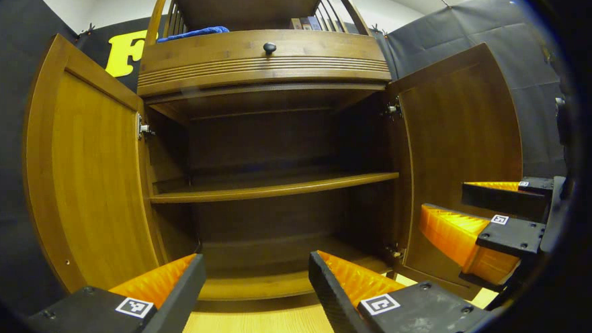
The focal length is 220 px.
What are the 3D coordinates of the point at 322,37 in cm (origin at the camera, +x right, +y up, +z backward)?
(7.8, 33.5, -41.7)

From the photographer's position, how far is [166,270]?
0.329 feet

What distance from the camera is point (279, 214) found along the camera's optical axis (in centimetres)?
82.2

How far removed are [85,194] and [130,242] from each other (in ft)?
0.445

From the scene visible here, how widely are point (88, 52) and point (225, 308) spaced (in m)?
1.420

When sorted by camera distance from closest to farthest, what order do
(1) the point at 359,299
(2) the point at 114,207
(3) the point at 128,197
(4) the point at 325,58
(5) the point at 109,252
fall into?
1. (1) the point at 359,299
2. (5) the point at 109,252
3. (2) the point at 114,207
4. (3) the point at 128,197
5. (4) the point at 325,58

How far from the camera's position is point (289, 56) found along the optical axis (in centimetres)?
40.2

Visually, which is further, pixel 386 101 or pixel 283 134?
pixel 283 134

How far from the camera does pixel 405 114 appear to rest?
40.9cm

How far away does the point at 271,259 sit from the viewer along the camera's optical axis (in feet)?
2.135

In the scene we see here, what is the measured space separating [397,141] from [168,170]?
0.577 metres

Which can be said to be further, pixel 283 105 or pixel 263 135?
pixel 263 135

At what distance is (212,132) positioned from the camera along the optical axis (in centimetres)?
74.8

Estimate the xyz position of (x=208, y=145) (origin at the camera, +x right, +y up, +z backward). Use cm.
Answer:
(-32.3, 8.8, -74.6)

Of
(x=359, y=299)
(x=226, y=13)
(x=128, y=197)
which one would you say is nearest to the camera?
(x=359, y=299)

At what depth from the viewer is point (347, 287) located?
9.7 centimetres

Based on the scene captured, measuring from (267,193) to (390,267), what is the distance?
403 mm

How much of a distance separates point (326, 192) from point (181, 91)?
0.676 meters

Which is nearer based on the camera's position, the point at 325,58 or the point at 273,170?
the point at 325,58

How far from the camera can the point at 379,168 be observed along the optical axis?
54.8 centimetres

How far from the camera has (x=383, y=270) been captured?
47.0cm

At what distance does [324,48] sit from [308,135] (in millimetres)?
446

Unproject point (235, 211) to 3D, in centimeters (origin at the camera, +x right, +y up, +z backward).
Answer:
(-22.5, -20.0, -78.0)
